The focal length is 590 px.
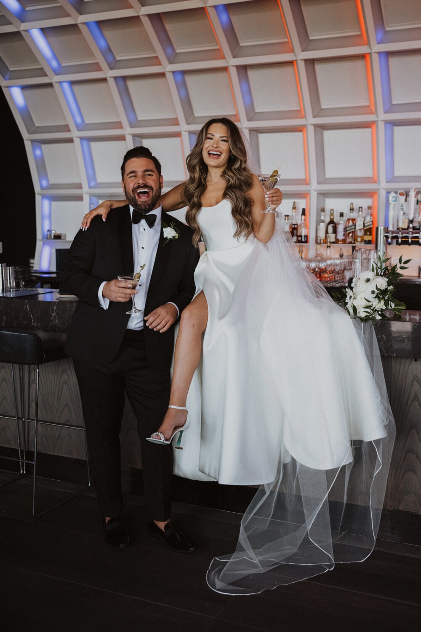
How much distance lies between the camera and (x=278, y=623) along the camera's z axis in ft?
7.11

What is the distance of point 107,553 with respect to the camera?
8.80 feet

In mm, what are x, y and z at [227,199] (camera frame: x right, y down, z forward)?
(88, -602, 3023)

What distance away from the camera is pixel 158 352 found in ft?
8.93

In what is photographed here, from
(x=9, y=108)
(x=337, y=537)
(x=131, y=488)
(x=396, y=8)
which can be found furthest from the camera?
(x=9, y=108)

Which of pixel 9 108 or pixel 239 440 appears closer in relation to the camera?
pixel 239 440

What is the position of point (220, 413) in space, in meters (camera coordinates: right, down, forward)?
(0.04, 0.44, 2.66)

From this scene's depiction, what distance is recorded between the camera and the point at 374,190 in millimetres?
5746

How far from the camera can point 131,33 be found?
603cm

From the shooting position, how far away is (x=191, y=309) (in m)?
2.69

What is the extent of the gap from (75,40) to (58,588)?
567 centimetres

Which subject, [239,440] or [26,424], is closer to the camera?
[239,440]

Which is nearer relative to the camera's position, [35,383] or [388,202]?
[35,383]

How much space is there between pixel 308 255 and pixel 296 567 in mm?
3997

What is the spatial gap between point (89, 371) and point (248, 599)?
1.20 metres

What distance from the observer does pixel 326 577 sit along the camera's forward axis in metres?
2.48

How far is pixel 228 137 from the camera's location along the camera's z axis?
2953mm

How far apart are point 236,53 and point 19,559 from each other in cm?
487

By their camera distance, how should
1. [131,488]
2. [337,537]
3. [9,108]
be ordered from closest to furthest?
[337,537] → [131,488] → [9,108]

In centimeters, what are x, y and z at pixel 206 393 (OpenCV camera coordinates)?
(-2, 36, 270)

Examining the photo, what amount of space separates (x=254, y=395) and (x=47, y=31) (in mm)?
5318

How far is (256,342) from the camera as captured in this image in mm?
2639

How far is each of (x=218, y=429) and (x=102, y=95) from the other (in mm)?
5141
